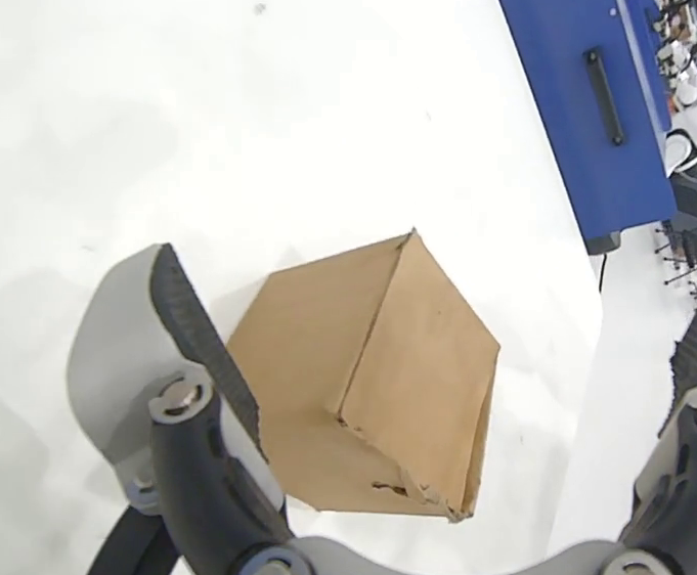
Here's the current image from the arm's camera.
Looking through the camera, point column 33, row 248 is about 7in away.
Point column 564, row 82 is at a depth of 24in.
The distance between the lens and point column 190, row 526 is 3in.
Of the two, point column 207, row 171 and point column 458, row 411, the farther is point column 207, row 171.
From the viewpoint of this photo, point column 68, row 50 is 8in away.
